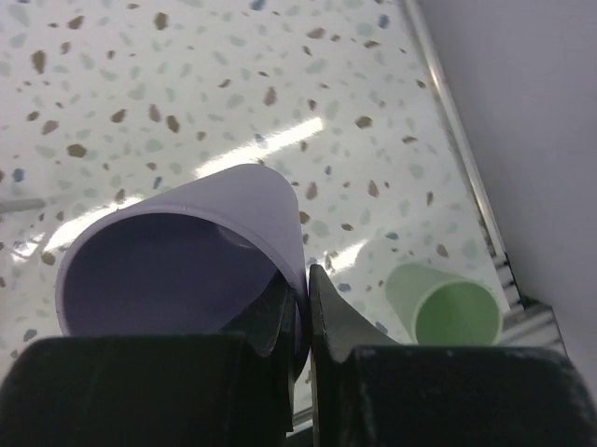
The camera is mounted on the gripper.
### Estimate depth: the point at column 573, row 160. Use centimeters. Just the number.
34.4

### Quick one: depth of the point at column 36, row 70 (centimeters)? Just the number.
40.2

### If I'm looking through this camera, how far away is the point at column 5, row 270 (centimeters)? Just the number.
42.3

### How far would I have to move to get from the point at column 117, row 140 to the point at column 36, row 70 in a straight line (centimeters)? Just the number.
11.2

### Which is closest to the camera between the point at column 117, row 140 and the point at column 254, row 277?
point at column 254, row 277

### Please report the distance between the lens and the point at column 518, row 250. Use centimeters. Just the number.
48.8

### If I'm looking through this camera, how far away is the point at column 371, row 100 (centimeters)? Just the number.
43.6

